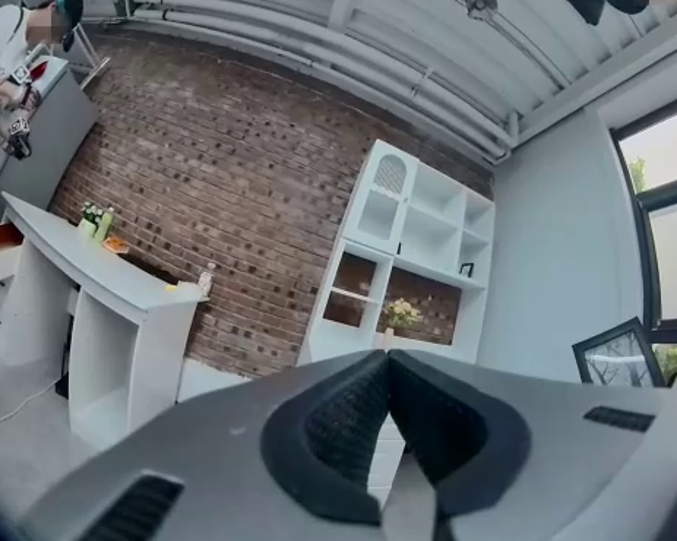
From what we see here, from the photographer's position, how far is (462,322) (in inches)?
53.24

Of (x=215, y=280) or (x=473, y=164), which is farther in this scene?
(x=473, y=164)

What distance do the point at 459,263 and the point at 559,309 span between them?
2.516 feet

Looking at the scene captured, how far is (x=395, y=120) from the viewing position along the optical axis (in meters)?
1.539

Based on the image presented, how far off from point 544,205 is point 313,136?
1.819m

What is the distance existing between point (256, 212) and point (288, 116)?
75.2 centimetres

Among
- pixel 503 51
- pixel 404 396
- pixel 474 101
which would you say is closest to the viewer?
pixel 404 396

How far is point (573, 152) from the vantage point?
89.7 centimetres

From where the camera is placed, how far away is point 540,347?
1.037 m

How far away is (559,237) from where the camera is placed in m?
1.022

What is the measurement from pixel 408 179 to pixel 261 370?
1401 millimetres

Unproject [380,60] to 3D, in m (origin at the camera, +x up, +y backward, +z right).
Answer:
(1.406, -1.070, 0.216)

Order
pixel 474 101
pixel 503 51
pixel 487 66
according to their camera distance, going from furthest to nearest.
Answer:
pixel 474 101 → pixel 487 66 → pixel 503 51

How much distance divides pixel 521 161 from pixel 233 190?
2.359 m

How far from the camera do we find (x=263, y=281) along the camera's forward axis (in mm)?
1293

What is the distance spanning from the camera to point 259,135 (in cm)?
132.2

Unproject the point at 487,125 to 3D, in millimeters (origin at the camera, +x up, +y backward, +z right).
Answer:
(1107, -1199, 1107)

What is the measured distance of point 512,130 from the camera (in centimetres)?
126.1

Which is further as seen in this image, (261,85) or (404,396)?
(261,85)

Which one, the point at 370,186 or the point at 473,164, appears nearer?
the point at 370,186

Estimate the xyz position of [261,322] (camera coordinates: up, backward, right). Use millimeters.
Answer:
(-298, -1275, -443)

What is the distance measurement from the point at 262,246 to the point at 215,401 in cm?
131.2

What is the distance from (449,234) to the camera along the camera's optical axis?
129.1 centimetres
